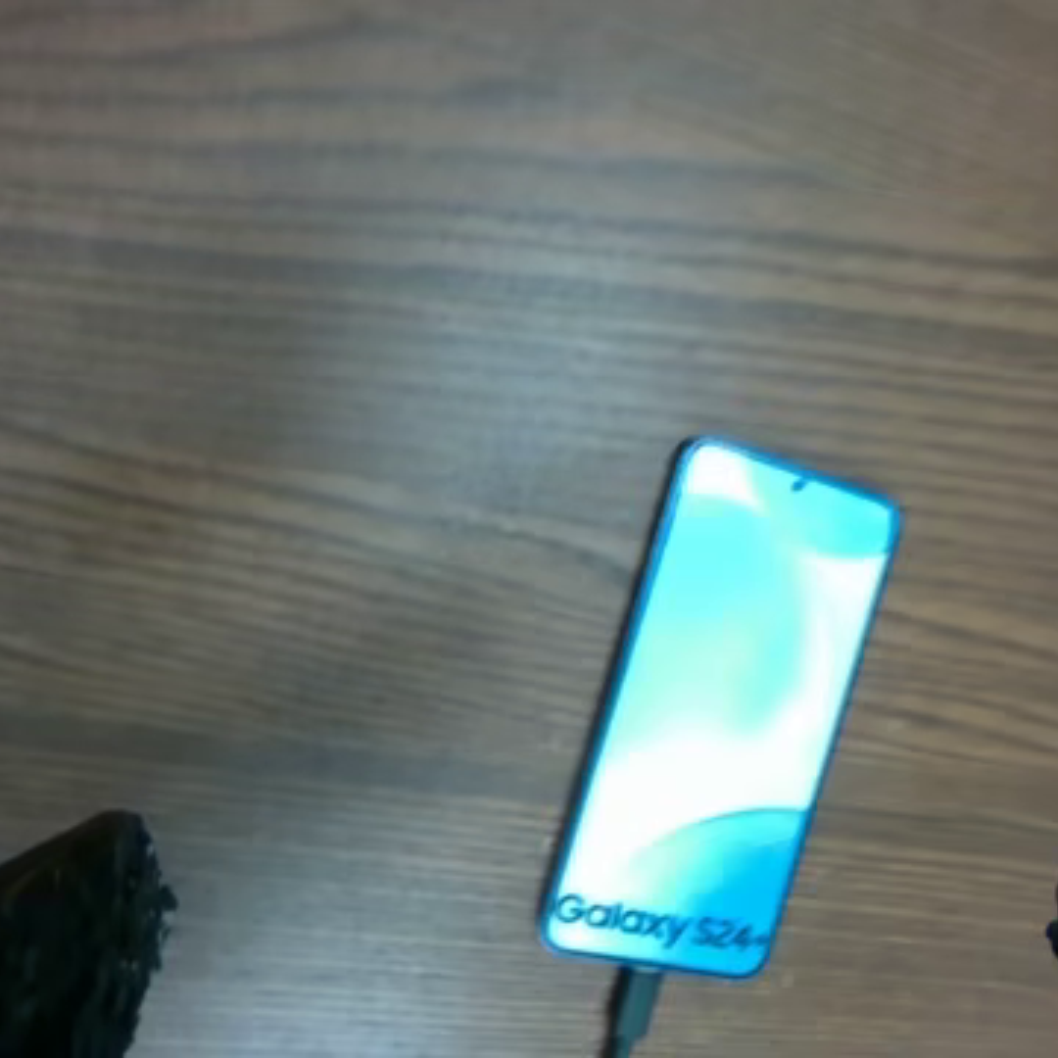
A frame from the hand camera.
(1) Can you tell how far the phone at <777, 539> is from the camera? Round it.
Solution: 29 cm
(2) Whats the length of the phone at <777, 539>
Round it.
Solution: 16 cm
